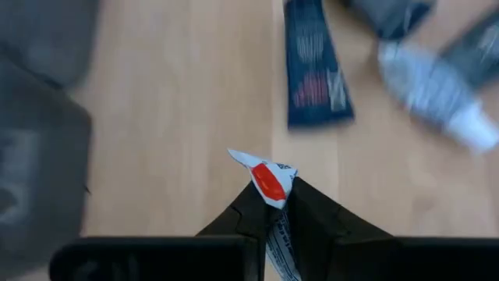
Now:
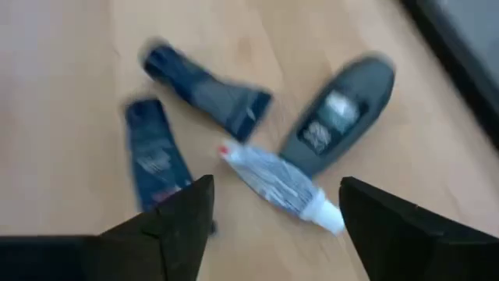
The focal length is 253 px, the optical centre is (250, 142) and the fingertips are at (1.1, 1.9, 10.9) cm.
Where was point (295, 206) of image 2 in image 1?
[441, 109]
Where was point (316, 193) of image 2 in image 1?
[472, 103]
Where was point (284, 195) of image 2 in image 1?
[433, 95]
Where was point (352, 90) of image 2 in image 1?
out of view
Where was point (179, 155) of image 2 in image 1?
[332, 42]
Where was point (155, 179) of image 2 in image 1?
[308, 55]
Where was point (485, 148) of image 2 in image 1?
out of view
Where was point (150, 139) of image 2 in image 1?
[307, 21]
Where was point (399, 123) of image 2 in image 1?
out of view
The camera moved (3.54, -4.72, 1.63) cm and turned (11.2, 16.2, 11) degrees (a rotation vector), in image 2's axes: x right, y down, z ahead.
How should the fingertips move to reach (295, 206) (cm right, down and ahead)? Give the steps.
Match in image 1: (441, 109)
Lens distortion: small
With the camera's turn undone = (441, 109) rotated by (-11.2, -16.2, -11) degrees = (341, 136)
Disparity in y = 136 − 206 = -70 px
Pixels from centre = 136 − 142 = -6 px
Depth = (focal length × move down − pixels from centre × move ahead) / disparity = (253 × (-4.72) − (-6) × 1.63) / (-70) = (-1194.16 − (-9.78)) / (-70) = -1184.38 / (-70) = 16.9 cm
Right of the camera = (x − centre x) × depth / focal length = (295 − 250) × 16.9 / 253 = 3.0 cm
Down from the camera = (y − centre y) × depth / focal length = (206 − 142) × 16.9 / 253 = 4.3 cm
Offset = (right, down, depth) − fingertips = (3.0, 4.3, 16.9) − (1.1, 1.9, 10.9) = (1.9, 2.4, 6.0) cm
Between the fingers? no
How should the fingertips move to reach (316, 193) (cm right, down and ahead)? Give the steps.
Match in image 1: (472, 103)
Lens distortion: small
With the camera's turn undone = (472, 103) rotated by (-11.2, -16.2, -11) degrees = (361, 127)
Disparity in y = 127 − 193 = -66 px
Pixels from centre = 127 − 142 = -15 px
Depth = (focal length × move down − pixels from centre × move ahead) / disparity = (253 × (-4.72) − (-15) × 1.63) / (-66) = (-1194.16 − (-24.45)) / (-66) = -1169.71 / (-66) = 17.7 cm
Right of the camera = (x − centre x) × depth / focal length = (316 − 250) × 17.7 / 253 = 4.6 cm
Down from the camera = (y − centre y) × depth / focal length = (193 − 142) × 17.7 / 253 = 3.6 cm
Offset = (right, down, depth) − fingertips = (4.6, 3.6, 17.7) − (1.1, 1.9, 10.9) = (3.5, 1.7, 6.8) cm
Between the fingers? no
